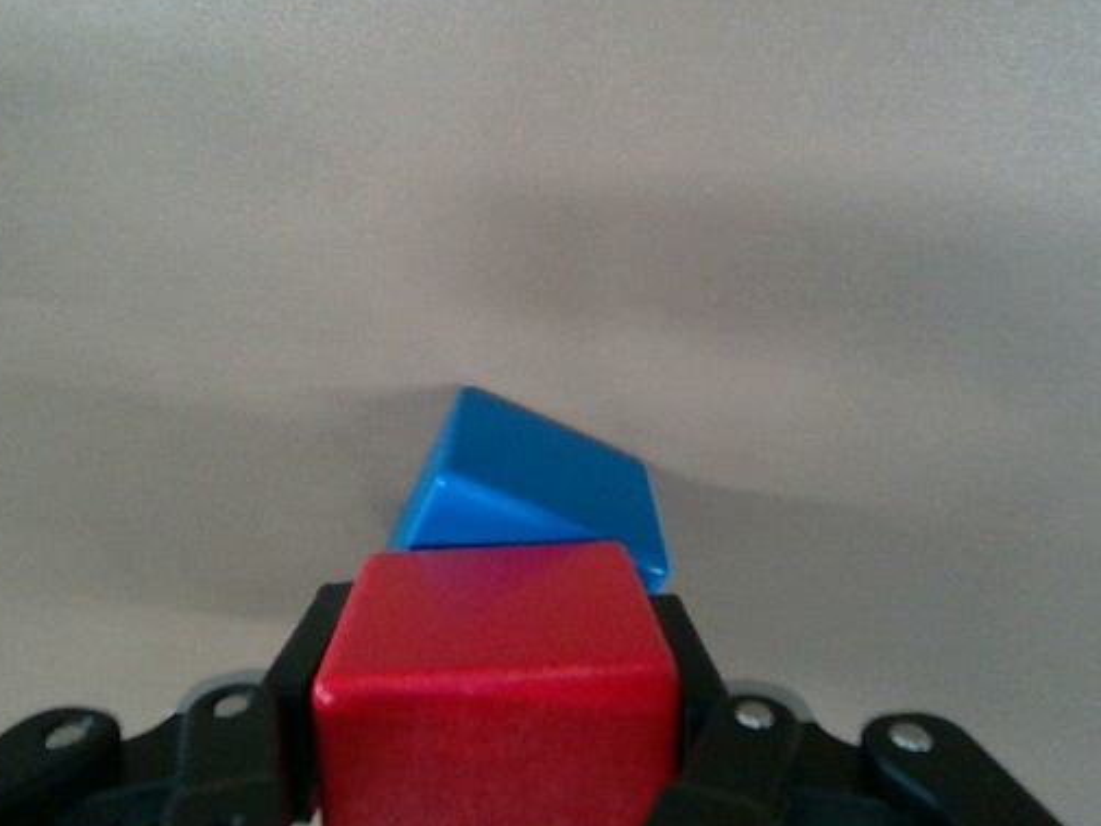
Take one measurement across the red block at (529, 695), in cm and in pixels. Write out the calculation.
Physical size ~ 5.1 cm
Endpoints: (315, 695), (676, 695)
Size in the image = 676 - 315 = 361 px
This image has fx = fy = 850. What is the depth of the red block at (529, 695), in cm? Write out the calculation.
Distance from the camera = focal length * physical size / size in the image = 850 * 5.1 / 361 = 12.0 cm
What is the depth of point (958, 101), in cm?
18.3
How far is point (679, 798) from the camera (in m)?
0.091
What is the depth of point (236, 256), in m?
0.192
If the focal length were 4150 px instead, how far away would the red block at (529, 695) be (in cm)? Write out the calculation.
Distance from the camera = focal length * physical size / size in the image = 4150 * 5.1 / 361 = 58.6 cm
